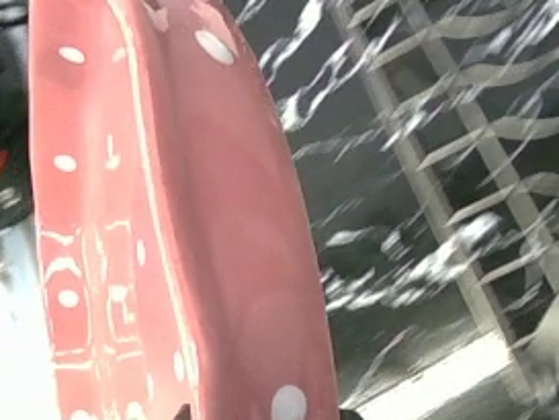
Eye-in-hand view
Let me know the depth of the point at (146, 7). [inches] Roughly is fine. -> 5 inches.
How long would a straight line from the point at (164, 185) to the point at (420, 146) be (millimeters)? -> 398 millimeters.
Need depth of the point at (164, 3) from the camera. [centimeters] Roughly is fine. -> 13 centimeters.
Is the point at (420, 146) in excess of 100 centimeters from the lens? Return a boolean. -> False
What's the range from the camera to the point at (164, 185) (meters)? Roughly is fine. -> 0.11 meters.
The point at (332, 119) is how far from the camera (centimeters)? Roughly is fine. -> 53 centimeters.
